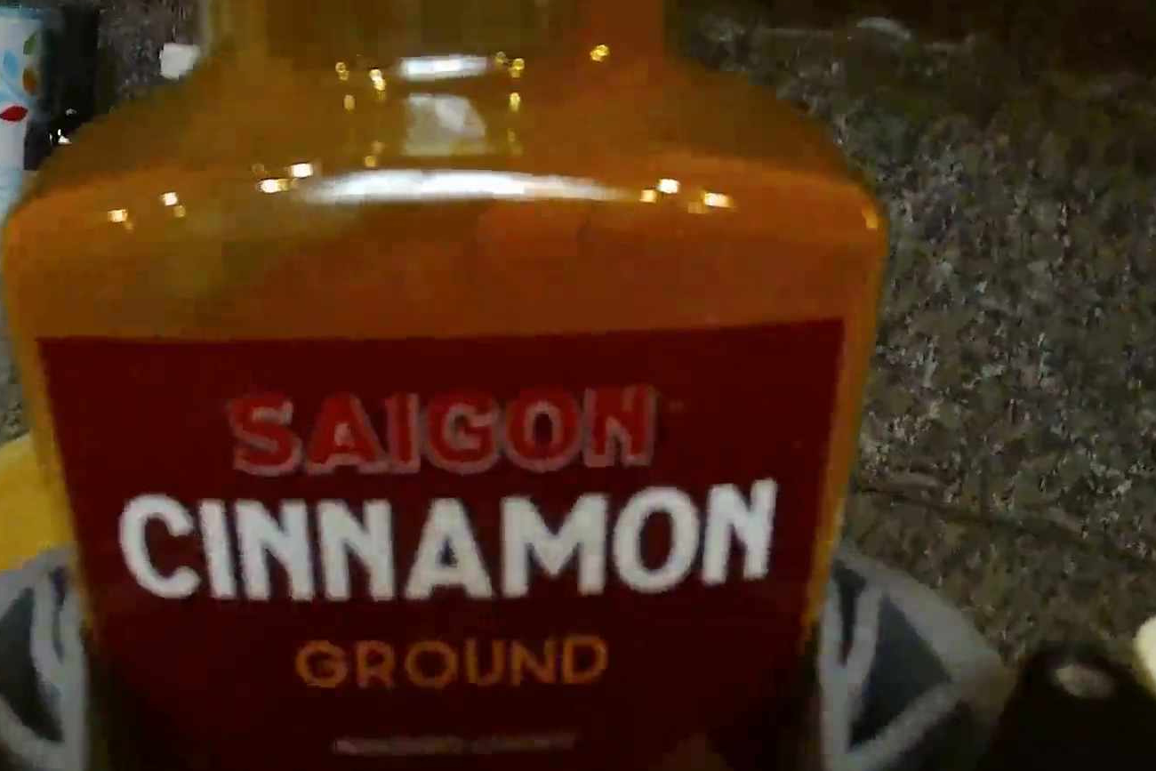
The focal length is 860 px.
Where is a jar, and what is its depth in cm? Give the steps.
Position in the image: (443, 336)
Opposite edges: (3, 268), (858, 415)
Size in pixels = √((858 - 3)² + (415 - 268)²) = 868 px
Actual size ≈ 7.3 cm
Depth = focal length × actual size / size in pixels = 860 × 7.3 / 868 = 7.2 cm
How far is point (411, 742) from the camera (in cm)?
7.9
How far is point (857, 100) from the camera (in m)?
0.51
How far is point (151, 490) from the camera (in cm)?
7.2
